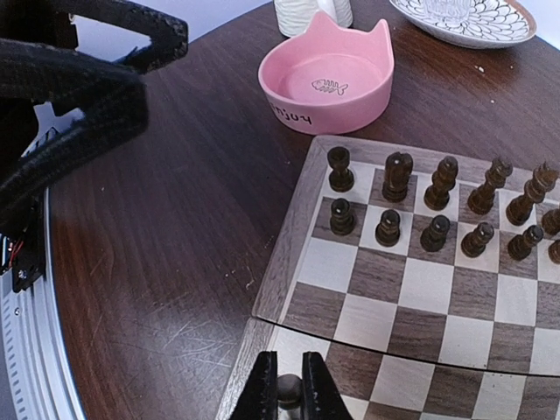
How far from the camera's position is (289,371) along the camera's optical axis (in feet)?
0.491

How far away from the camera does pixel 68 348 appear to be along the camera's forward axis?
0.693 feet

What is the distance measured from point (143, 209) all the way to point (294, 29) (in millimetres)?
278

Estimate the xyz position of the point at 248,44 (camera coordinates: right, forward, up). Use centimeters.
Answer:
(-5.1, 37.0, 22.8)

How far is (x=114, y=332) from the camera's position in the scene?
21.0cm

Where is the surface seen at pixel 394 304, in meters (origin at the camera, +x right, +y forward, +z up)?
(0.062, 0.155, -0.055)

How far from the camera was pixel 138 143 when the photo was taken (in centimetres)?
32.0

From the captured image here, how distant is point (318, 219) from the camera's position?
0.628 ft

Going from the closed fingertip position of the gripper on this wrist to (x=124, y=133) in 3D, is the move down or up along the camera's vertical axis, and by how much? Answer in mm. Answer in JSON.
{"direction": "up", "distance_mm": 72}

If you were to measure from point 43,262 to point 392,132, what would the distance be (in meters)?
0.401

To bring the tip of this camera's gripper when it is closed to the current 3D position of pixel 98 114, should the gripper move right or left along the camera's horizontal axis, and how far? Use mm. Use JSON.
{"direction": "left", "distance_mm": 44}

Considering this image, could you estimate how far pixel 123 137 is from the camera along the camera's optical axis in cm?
6.3

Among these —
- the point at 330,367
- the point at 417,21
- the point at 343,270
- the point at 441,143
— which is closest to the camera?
the point at 330,367

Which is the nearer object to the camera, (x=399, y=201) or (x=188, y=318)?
(x=399, y=201)

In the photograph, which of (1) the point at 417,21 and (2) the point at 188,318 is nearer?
(2) the point at 188,318

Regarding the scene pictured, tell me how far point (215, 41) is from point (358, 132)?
0.295m

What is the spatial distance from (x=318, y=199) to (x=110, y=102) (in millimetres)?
157

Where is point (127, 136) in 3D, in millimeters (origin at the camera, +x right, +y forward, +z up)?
(-37, 63, 17)

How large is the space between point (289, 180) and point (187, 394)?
0.604 ft

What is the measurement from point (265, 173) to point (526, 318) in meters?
0.223

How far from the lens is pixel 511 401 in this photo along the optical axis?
108 millimetres

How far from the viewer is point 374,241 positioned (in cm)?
17.6

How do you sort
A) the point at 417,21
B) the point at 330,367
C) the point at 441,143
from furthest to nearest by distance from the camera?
the point at 417,21 → the point at 441,143 → the point at 330,367

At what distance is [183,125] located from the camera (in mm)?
312

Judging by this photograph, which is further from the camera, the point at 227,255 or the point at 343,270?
the point at 227,255

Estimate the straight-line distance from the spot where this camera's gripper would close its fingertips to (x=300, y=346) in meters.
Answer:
0.068

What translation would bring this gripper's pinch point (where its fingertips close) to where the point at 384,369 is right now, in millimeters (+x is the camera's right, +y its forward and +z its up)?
(53, 46, -33)
